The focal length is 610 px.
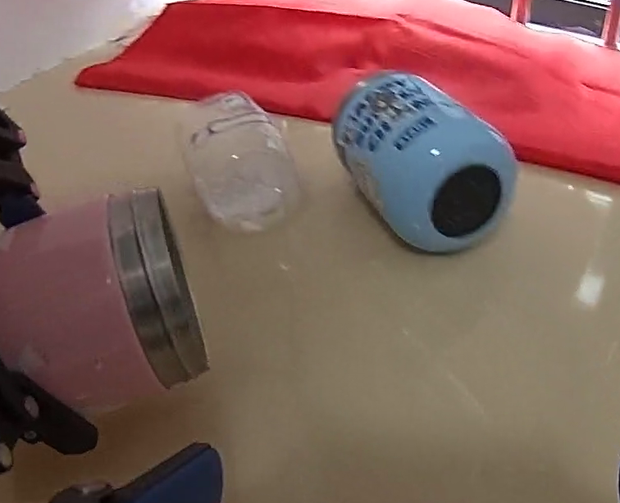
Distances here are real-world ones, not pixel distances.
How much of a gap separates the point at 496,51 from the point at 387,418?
47.0 centimetres

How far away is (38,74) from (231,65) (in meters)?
0.287

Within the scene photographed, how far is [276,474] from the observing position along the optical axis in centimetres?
23.7

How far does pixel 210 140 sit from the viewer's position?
361 mm

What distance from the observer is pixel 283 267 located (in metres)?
0.352

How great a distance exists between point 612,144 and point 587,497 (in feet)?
1.161

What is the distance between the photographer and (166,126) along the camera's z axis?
0.536m

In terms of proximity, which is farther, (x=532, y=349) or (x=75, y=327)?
(x=532, y=349)

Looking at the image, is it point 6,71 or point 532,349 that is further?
point 6,71

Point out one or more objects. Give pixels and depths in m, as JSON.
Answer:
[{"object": "beige table", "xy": [503, 354], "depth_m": 0.287}]

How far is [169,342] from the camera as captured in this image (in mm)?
204

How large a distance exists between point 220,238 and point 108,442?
15.7 cm

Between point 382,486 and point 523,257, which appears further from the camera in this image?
point 523,257

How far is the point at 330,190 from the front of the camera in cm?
42.1

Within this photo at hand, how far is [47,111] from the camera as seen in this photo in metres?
0.600

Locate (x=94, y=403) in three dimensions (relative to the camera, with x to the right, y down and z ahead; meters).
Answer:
(-0.081, 0.053, 0.210)

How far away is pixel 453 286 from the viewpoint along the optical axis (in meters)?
0.331

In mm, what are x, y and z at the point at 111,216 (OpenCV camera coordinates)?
(-70, -13, 206)
